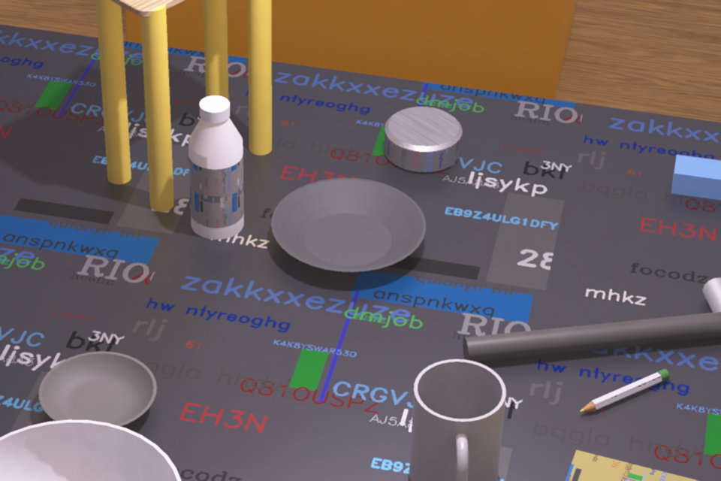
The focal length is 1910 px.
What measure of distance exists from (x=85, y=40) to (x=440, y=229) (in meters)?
0.54

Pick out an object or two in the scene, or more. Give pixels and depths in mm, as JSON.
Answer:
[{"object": "bowl", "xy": [98, 388], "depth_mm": 1789}, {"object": "pencil", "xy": [627, 391], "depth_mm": 1798}]

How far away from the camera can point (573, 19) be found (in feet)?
12.14

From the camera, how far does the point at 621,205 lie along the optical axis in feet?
6.71

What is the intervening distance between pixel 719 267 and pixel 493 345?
0.948 ft

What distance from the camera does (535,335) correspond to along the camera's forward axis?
1.83 meters

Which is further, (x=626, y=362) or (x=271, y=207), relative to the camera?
(x=271, y=207)

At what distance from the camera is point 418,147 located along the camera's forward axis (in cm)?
206.1

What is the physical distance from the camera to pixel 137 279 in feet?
6.32

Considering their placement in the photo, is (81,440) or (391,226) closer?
(81,440)

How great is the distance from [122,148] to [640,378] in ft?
1.97

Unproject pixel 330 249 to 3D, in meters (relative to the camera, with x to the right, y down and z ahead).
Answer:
(-0.031, 0.009, 1.965)

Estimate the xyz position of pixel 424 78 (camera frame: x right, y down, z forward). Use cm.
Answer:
(11.8, -29.7, 350.0)

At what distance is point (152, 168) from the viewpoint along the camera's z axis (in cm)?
198.4

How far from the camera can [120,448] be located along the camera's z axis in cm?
165.1

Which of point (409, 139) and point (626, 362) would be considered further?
point (409, 139)

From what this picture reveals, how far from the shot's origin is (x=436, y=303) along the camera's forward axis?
1907 mm

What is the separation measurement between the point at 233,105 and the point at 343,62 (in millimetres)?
1356
